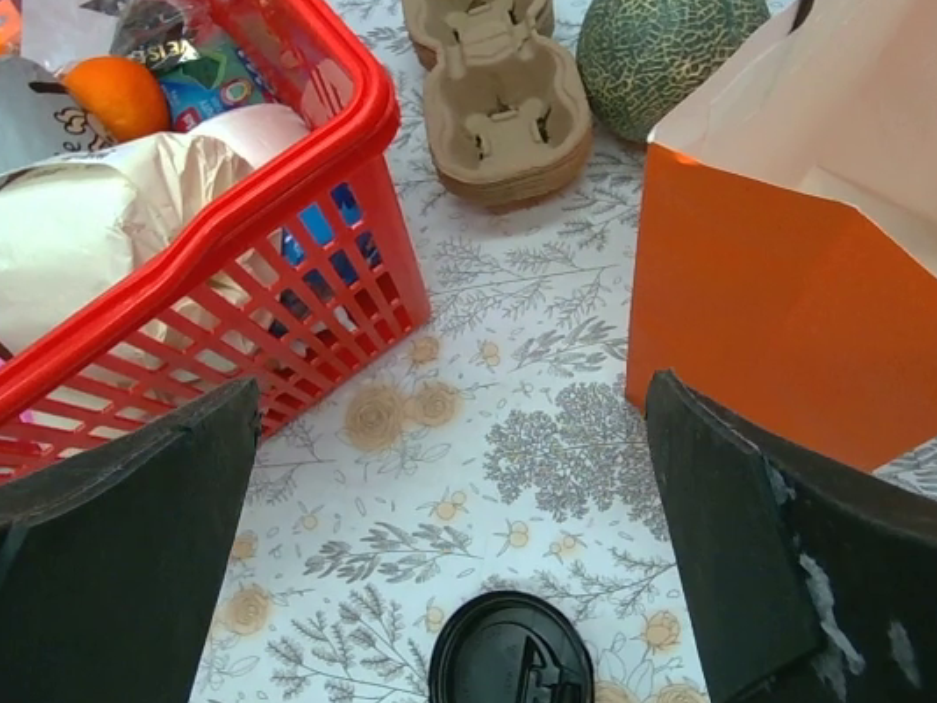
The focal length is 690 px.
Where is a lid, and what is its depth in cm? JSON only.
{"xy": [511, 656], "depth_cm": 37.2}
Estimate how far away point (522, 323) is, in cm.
46.3
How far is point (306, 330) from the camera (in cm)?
36.8
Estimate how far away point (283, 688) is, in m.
0.406
